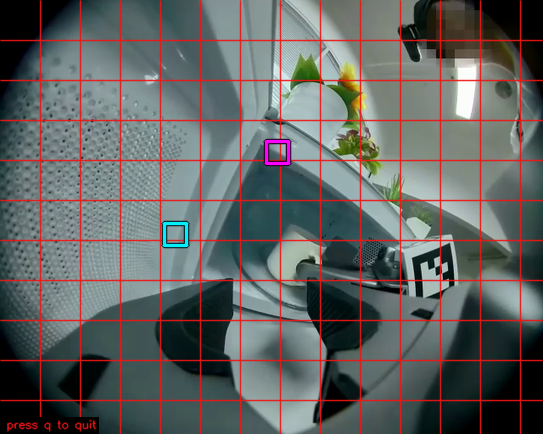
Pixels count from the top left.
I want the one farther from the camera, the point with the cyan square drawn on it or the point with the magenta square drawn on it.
The point with the magenta square drawn on it.

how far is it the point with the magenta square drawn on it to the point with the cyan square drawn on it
11.7 cm.

